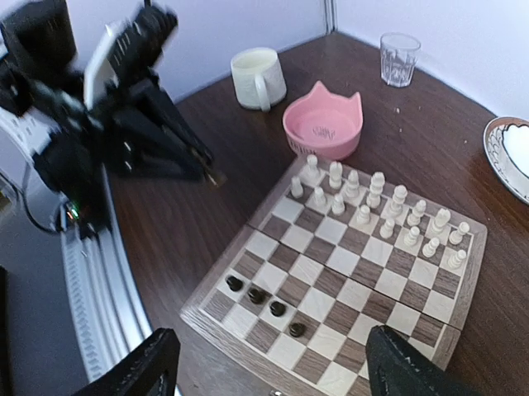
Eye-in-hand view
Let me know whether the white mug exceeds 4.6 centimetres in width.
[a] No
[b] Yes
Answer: b
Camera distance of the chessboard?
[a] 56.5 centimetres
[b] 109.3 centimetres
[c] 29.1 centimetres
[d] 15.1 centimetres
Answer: c
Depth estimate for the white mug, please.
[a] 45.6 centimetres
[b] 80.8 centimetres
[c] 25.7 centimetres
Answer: a
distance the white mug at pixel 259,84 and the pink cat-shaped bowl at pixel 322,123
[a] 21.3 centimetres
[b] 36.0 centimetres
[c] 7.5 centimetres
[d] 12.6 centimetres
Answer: d
